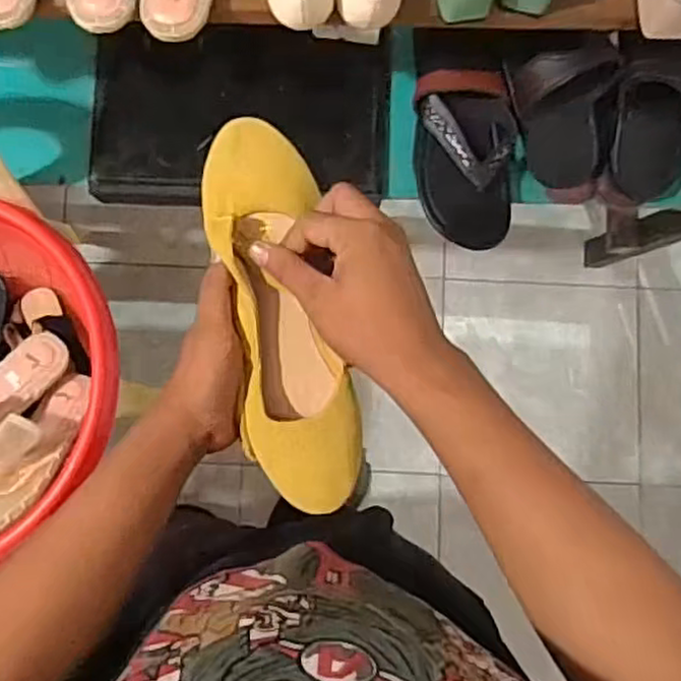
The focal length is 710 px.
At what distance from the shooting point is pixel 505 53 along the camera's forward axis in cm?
81.3

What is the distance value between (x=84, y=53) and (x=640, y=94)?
0.649m

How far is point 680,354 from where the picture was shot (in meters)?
1.497

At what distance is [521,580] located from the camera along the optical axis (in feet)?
1.387

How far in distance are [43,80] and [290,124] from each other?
11.99 inches

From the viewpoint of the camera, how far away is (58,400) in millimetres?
861

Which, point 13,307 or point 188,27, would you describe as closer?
point 188,27

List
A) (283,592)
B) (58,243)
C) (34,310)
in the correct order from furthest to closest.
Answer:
1. (34,310)
2. (58,243)
3. (283,592)

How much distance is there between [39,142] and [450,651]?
0.735 metres

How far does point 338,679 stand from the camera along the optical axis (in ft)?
1.085

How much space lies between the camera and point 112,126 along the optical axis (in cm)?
83.6

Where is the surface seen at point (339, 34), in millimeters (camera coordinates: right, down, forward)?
(-4, -374, 845)

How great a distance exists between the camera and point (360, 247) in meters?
0.432

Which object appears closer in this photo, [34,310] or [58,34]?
[58,34]

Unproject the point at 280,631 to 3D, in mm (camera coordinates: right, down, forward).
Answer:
(-32, 144, 356)

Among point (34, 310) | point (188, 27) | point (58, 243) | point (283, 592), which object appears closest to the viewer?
point (283, 592)

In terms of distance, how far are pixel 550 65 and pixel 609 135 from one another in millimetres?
109

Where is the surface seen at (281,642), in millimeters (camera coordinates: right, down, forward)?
(-31, 145, 347)

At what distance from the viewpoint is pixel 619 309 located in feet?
4.894

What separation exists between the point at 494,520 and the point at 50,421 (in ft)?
1.997

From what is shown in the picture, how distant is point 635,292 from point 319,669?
1.329 metres

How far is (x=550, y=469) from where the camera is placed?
0.423 m

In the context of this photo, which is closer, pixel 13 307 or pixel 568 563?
pixel 568 563
